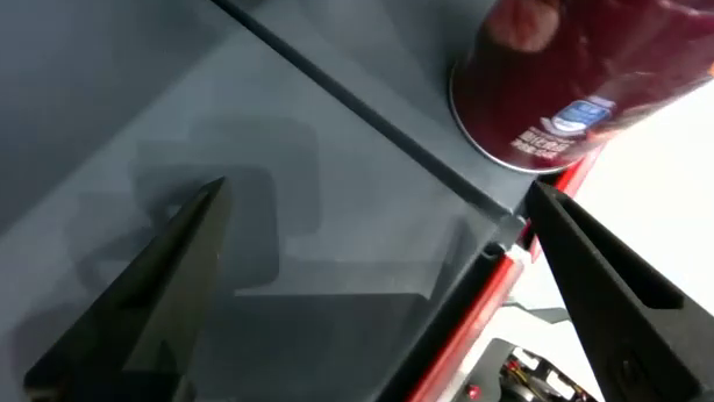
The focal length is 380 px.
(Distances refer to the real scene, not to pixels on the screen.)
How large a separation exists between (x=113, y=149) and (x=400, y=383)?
140 mm

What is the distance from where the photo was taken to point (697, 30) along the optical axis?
0.089m

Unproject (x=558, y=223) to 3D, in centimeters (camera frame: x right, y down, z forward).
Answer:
(5.6, 0.6, 10.7)

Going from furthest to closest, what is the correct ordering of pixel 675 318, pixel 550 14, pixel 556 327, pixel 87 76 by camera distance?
pixel 556 327, pixel 87 76, pixel 550 14, pixel 675 318

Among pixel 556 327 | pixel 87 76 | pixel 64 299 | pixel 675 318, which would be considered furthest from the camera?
pixel 556 327

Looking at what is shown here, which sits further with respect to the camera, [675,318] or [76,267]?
[76,267]

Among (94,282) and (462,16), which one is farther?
(462,16)

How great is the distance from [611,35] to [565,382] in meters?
1.016

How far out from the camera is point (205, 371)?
5.08 inches

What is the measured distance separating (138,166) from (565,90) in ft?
0.495

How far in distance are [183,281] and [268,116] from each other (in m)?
0.089

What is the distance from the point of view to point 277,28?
0.562 ft

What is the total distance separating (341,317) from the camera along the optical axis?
138 millimetres

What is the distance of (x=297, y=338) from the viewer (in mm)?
135

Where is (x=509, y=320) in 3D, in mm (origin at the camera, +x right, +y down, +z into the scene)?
(348, 273, 875)

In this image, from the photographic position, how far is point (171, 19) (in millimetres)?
168

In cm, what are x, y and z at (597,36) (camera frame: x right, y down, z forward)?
(6.1, -4.2, 9.9)

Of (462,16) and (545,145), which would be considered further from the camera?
(462,16)

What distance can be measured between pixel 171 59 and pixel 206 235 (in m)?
0.098

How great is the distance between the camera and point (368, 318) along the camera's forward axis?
0.455 feet

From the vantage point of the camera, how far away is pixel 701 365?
6.8cm

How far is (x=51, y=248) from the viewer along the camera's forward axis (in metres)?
0.136

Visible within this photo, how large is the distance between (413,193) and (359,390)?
7.5cm
